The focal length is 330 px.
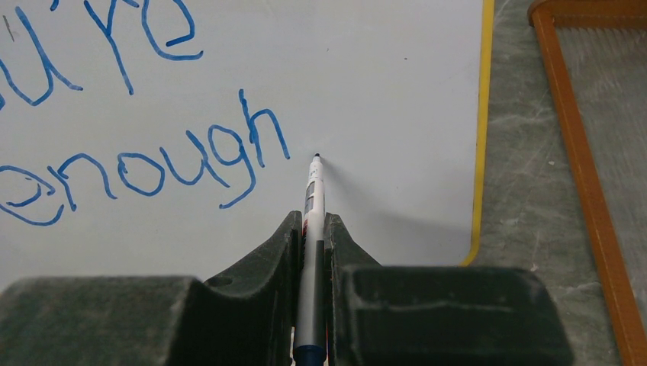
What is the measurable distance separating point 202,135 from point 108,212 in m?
0.08

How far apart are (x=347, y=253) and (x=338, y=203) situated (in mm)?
123

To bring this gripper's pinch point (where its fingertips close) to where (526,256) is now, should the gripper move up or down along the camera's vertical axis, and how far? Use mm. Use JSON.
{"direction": "down", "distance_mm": 50}

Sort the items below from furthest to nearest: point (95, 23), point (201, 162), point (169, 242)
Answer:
point (169, 242) → point (201, 162) → point (95, 23)

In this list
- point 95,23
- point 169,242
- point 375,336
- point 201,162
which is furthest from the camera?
point 169,242

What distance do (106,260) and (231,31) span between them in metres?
0.17

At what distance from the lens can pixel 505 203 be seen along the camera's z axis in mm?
322

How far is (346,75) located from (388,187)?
0.08 meters

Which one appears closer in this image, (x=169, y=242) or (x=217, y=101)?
(x=217, y=101)

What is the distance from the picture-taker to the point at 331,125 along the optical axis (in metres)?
0.19

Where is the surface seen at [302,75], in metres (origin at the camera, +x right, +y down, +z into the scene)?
(-0.015, -0.058, 0.180)

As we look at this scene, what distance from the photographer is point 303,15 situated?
0.547 ft

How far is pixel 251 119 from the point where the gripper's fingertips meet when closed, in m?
0.08

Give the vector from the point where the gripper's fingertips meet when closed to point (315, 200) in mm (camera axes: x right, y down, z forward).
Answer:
(-1, -10, 9)

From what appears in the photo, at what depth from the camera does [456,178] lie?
218 mm

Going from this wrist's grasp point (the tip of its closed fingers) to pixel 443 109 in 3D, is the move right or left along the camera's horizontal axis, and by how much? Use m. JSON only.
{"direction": "right", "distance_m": 0.073}

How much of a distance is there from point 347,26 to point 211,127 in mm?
94

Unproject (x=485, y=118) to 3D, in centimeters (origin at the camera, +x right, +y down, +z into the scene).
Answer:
(9.5, -3.8, 20.0)

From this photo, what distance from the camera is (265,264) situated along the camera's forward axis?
0.291 feet

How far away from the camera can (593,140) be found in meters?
0.35

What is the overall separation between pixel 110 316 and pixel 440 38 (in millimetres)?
188

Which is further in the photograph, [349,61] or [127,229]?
[127,229]

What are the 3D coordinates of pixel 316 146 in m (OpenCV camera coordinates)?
(-0.008, -0.021, 0.200)

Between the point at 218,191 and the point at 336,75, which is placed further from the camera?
the point at 218,191

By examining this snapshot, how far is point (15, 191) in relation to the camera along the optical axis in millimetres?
196

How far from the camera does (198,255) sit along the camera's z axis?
0.23 metres

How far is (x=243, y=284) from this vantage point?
73 mm
